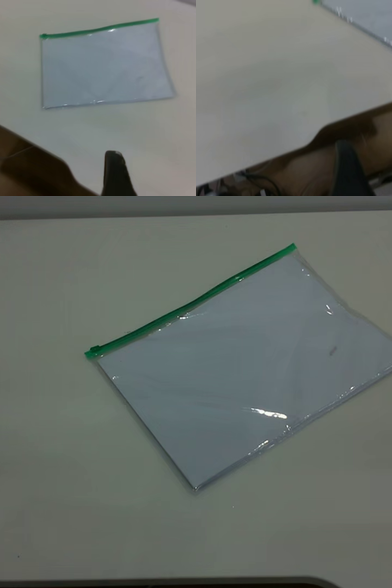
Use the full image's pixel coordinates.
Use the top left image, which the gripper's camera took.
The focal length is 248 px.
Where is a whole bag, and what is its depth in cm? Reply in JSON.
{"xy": [103, 66], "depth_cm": 60.4}
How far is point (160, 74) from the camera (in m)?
0.58
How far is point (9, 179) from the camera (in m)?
1.27
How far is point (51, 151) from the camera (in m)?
0.51
